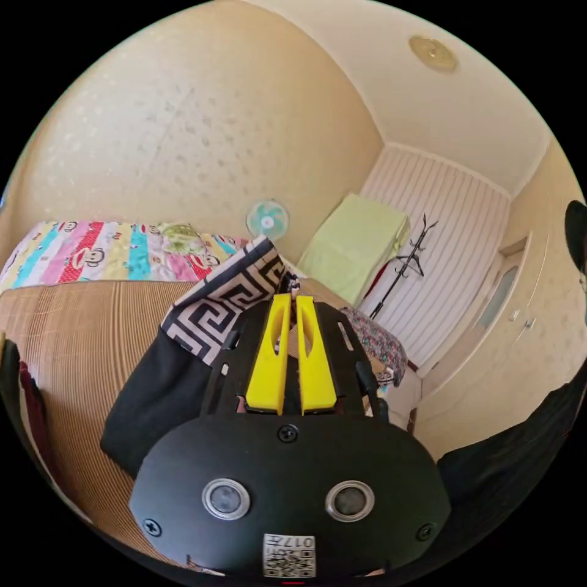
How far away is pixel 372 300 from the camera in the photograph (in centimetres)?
235.7

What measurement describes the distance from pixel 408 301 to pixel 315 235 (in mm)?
1592

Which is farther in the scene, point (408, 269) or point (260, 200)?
point (408, 269)

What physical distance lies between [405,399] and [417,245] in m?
1.85

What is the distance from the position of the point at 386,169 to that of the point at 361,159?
0.47 m

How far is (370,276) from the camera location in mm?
2011

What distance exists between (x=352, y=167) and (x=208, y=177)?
6.240ft

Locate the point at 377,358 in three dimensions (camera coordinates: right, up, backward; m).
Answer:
(0.403, -0.302, -0.786)

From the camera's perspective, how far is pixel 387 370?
724mm

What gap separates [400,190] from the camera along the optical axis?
195.5cm

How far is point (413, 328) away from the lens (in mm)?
2109

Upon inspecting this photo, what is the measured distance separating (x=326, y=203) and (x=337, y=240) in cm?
52.5

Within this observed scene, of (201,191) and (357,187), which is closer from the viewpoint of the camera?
(201,191)

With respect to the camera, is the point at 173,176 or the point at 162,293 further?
the point at 173,176

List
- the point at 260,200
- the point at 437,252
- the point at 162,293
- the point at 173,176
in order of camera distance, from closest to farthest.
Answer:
1. the point at 162,293
2. the point at 173,176
3. the point at 260,200
4. the point at 437,252

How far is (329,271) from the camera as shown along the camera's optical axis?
87.11 inches

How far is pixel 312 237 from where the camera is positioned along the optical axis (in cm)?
230.8

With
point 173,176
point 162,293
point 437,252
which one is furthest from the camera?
point 437,252

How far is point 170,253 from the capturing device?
80.9 cm

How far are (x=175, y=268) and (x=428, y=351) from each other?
2.95m

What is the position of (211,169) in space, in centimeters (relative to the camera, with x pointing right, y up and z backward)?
(-66.8, 99.8, -102.7)

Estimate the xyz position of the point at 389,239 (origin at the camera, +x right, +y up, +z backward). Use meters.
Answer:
(1.102, 0.702, -1.838)

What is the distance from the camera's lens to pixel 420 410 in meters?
1.25
